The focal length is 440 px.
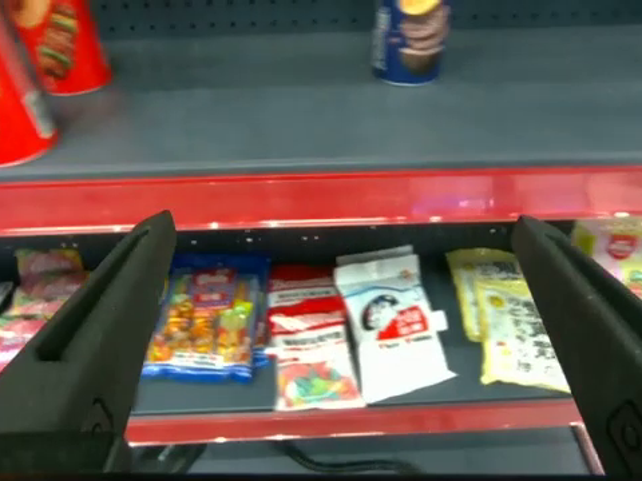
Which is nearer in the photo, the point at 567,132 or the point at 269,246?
the point at 567,132

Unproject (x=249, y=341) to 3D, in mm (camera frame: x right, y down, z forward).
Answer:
(-110, 157, 672)

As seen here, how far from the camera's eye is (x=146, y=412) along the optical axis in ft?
2.037

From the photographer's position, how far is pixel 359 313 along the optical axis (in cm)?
68.7

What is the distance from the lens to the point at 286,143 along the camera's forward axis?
0.355 m

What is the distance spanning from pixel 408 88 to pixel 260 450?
846mm

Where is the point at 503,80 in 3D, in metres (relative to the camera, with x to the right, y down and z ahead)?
(0.183, -0.160, 0.443)

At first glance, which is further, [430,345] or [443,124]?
[430,345]

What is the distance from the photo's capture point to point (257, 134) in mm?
367

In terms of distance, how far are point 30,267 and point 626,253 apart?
97.5cm

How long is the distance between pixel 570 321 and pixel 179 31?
567mm

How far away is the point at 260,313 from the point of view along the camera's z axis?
722 millimetres

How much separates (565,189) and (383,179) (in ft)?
0.461

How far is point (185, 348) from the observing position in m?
0.659

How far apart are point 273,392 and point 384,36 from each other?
1.609 ft

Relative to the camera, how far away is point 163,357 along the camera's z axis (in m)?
0.649

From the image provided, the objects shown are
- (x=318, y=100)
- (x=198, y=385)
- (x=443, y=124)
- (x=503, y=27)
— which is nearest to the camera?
(x=443, y=124)

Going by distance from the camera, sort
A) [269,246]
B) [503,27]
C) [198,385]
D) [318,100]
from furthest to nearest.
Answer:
[269,246]
[198,385]
[503,27]
[318,100]

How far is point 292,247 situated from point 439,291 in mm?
274

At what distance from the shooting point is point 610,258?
617mm

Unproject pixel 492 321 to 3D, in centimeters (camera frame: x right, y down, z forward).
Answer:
(27.4, 13.0, 69.9)

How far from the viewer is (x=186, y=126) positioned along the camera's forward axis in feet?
1.244

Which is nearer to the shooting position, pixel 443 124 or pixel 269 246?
pixel 443 124
